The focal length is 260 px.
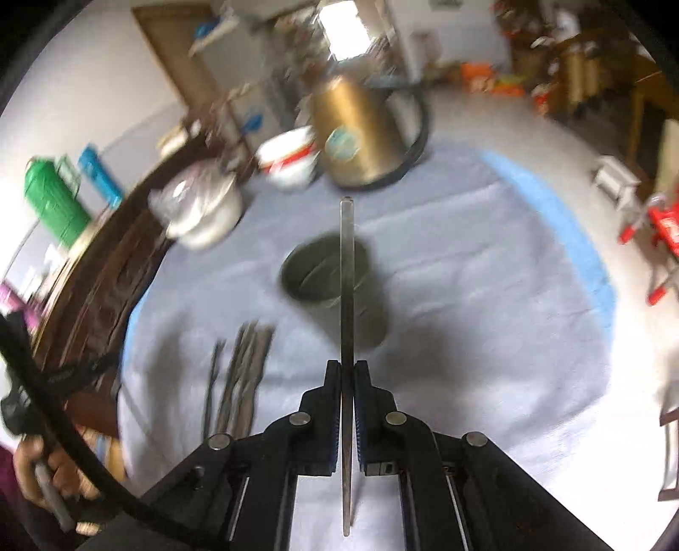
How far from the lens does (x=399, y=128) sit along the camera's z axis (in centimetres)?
33.8

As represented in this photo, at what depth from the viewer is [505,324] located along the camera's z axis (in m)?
0.218

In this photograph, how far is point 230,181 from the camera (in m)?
0.445

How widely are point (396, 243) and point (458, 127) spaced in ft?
7.366

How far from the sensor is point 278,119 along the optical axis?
204.0 centimetres

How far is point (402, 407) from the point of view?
209 mm

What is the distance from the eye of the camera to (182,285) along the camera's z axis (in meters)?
0.442

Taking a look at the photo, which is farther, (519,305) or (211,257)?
(211,257)

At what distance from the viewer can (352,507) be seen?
6.63 inches

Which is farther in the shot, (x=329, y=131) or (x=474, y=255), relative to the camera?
(x=329, y=131)

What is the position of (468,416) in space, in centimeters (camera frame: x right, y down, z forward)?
(10.5, 9.8, 18.5)

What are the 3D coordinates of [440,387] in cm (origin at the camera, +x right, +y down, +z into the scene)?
(8.4, 7.8, 20.8)

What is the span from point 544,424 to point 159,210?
657mm

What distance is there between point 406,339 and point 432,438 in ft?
0.595

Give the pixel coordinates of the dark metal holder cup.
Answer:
(335, 293)

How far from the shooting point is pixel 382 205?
0.379 m

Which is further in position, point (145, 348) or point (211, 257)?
point (211, 257)

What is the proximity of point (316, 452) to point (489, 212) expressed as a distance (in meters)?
0.356
